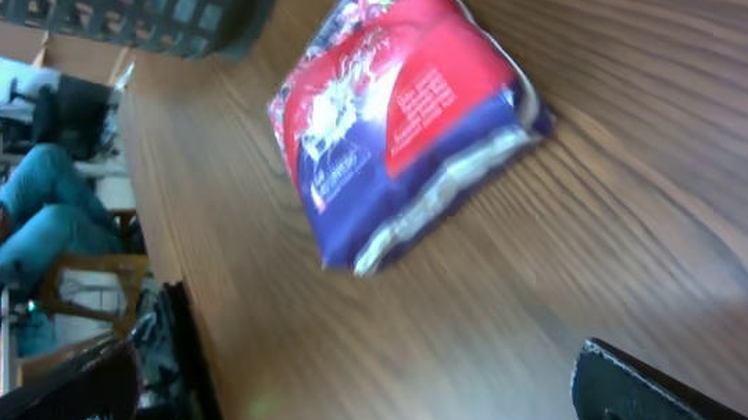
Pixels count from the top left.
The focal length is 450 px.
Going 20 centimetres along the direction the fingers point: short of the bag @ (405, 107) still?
no
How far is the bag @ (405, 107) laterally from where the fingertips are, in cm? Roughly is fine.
2 centimetres right
